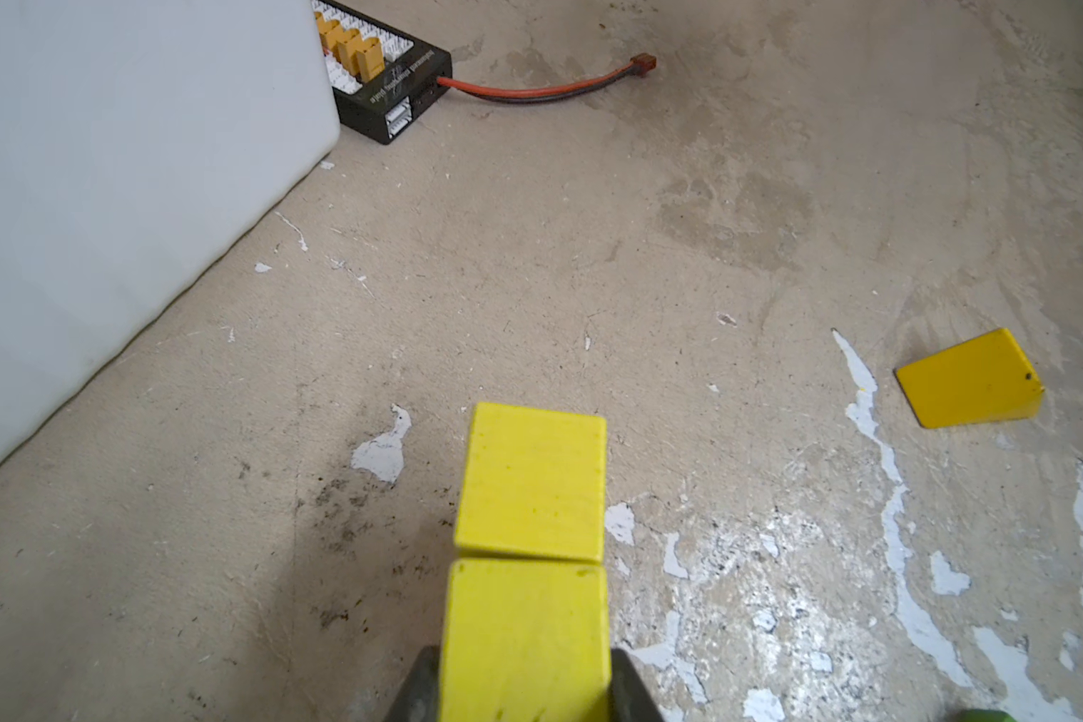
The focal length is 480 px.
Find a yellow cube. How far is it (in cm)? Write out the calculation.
Pixel: (526, 623)
Endpoints: (441, 656), (609, 663)
Apparent size = √((609 − 441)² + (663 − 656)²) = 168 px
Physical size ≈ 2.9 cm
Distance from the camera = focal length × physical size ÷ apparent size = 480 × 2.9 ÷ 168 = 8.3 cm
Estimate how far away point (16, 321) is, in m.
0.159
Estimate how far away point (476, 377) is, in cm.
21.2
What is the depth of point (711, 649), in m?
0.171
